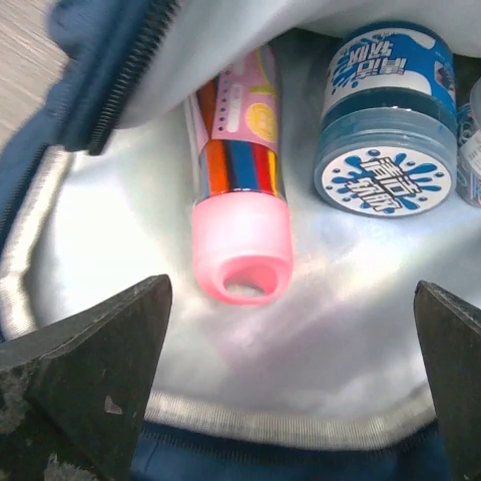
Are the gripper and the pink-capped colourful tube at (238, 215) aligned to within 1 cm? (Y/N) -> N.
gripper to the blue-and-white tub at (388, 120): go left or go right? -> right
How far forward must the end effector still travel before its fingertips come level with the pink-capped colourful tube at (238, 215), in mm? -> 32
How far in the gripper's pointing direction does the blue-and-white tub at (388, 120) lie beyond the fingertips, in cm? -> 7.1
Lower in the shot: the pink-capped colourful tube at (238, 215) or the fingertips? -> The fingertips.
